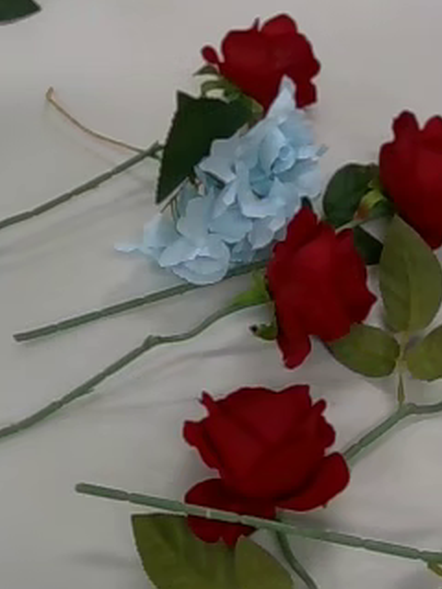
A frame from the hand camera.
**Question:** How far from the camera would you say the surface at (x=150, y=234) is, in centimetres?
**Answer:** 50.4 centimetres

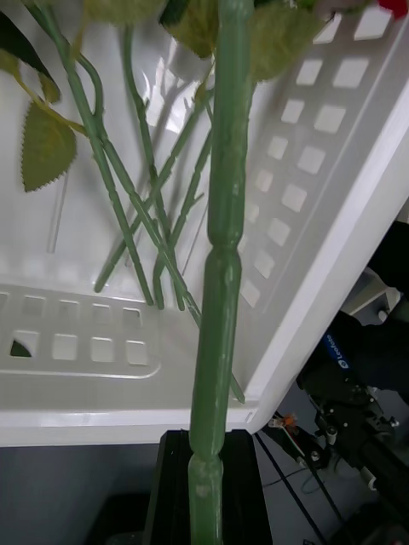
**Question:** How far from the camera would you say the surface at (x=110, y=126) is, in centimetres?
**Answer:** 22.4 centimetres

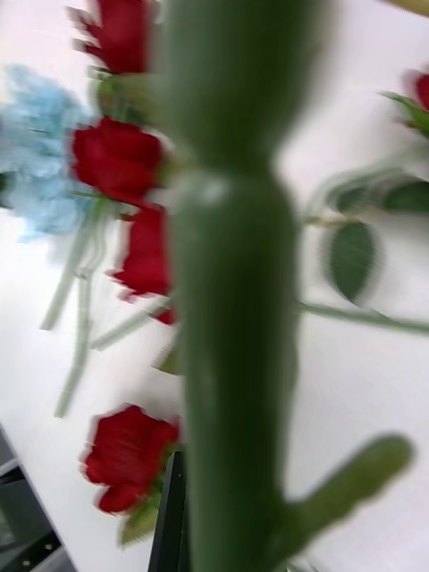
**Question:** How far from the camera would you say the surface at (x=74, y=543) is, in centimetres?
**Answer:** 37.1 centimetres

